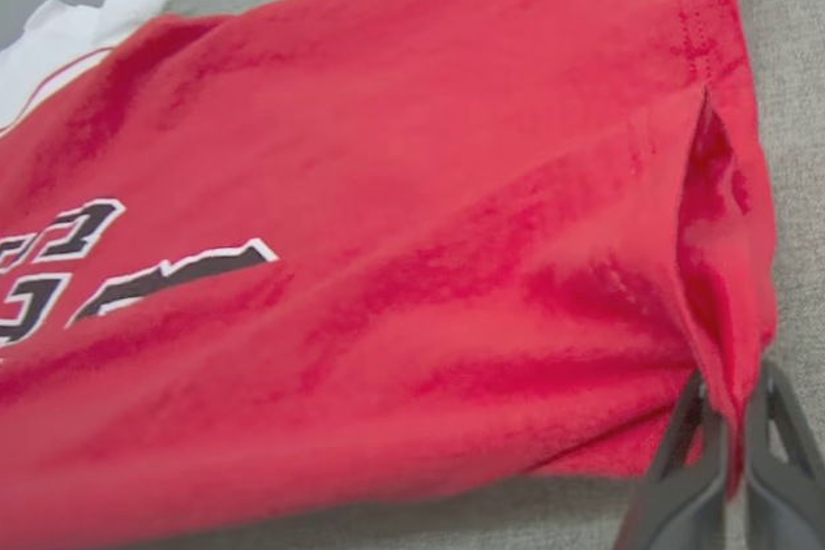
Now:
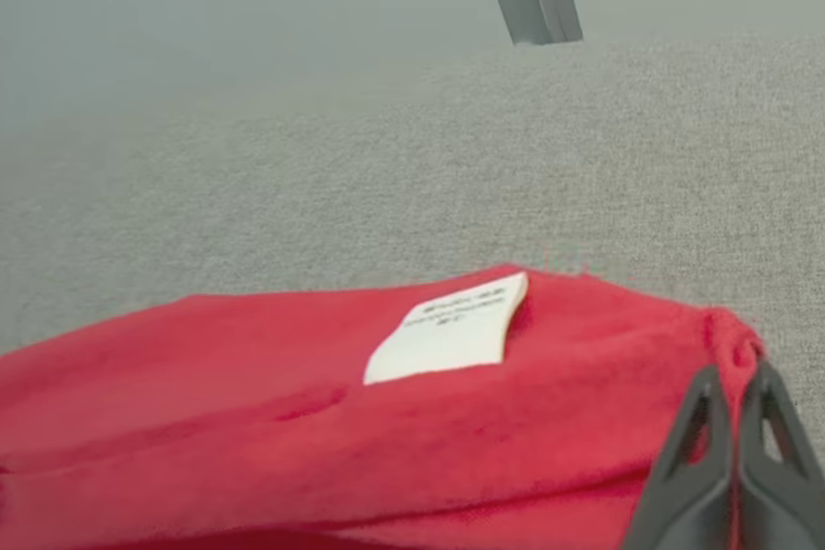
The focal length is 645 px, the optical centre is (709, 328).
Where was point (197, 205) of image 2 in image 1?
hidden
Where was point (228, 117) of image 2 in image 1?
out of view
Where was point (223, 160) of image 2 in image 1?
out of view
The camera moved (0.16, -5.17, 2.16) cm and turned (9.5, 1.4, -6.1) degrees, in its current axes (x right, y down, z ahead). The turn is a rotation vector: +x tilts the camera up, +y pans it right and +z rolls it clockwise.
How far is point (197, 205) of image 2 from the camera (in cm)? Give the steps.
Match in image 1: hidden, so can't triangulate
Estimated depth ≈ 26.4 cm
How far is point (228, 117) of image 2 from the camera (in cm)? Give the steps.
Match in image 1: out of view, so can't triangulate
Estimated depth ≈ 32.5 cm
